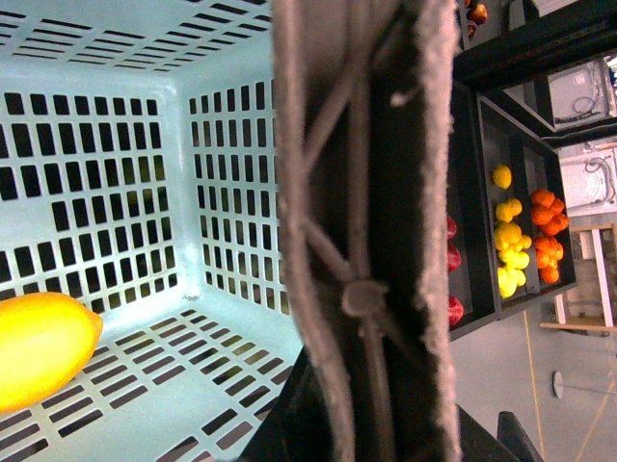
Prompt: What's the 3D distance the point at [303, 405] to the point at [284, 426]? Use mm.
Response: 5 mm

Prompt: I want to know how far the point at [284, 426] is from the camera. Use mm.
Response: 58 mm

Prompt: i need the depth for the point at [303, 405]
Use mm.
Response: 62 mm

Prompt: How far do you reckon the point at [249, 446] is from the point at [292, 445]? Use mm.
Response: 6 mm

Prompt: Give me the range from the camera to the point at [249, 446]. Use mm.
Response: 55 mm

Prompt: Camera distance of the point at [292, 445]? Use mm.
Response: 54 mm

